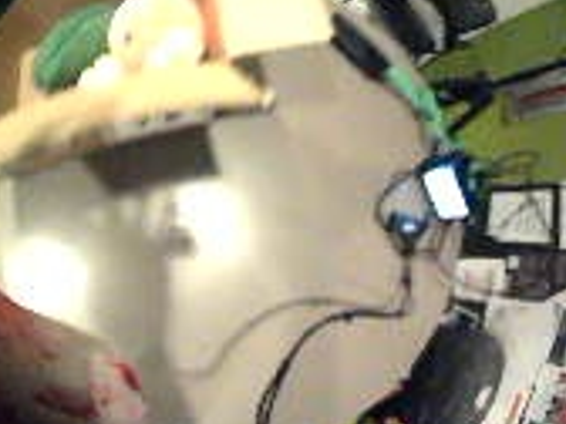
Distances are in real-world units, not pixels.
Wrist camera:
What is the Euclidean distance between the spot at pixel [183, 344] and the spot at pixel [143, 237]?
~16.4 centimeters
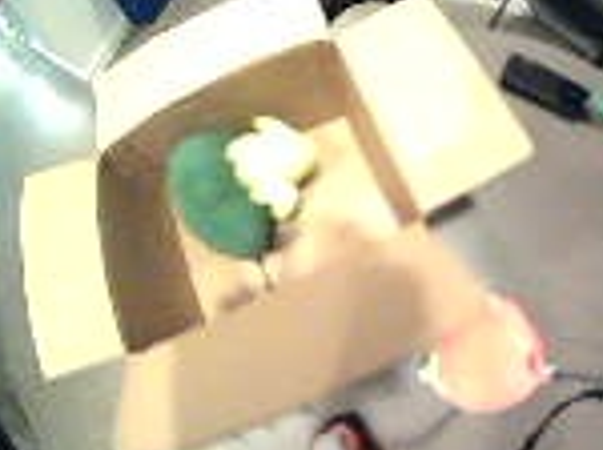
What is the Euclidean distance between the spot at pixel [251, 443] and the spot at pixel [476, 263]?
~39.2 centimeters
